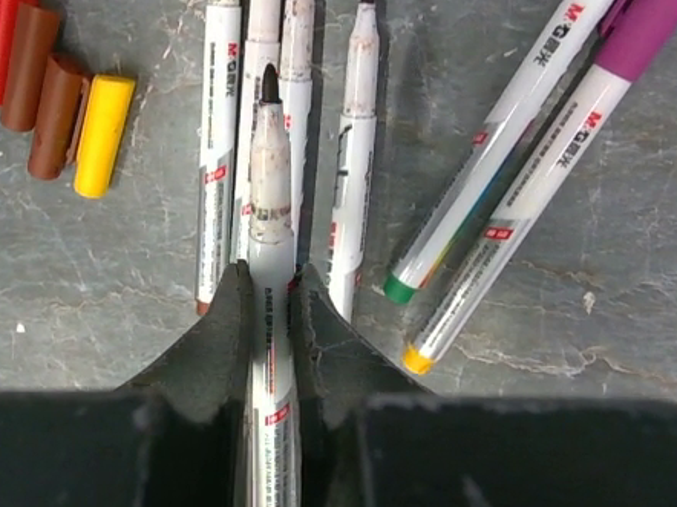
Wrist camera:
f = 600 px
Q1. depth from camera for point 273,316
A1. approximately 5.2 inches

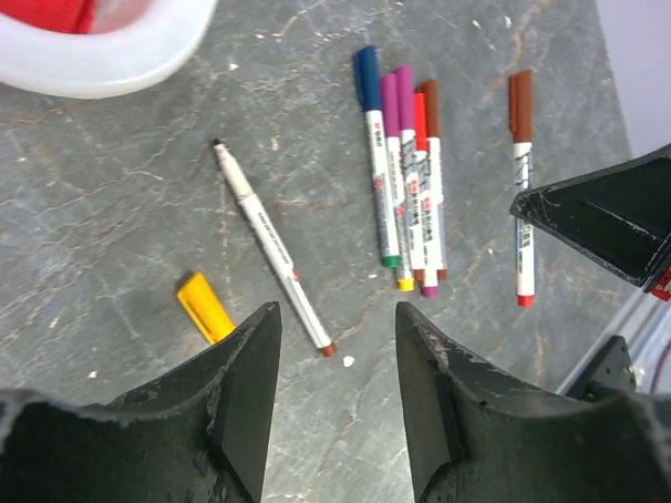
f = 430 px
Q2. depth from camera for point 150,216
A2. approximately 8.0 inches

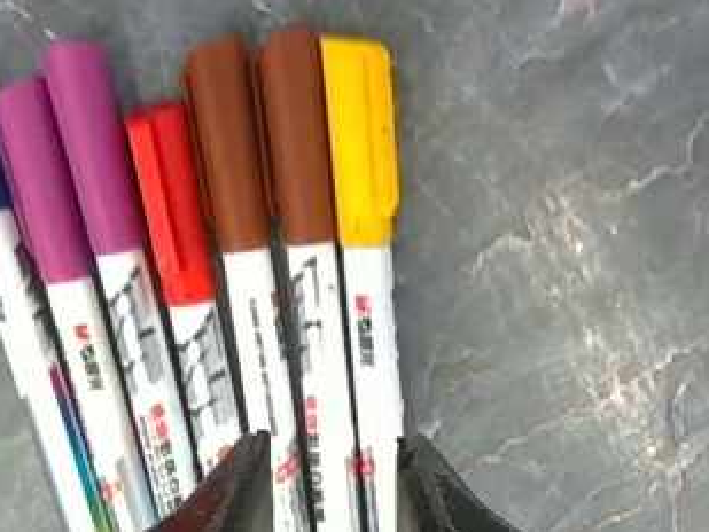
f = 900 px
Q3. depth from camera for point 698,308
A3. approximately 7.4 inches

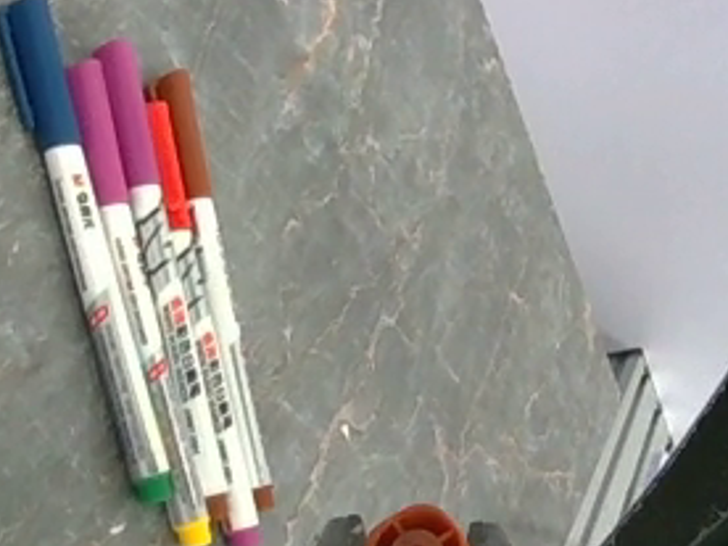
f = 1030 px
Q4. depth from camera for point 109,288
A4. approximately 11.2 inches

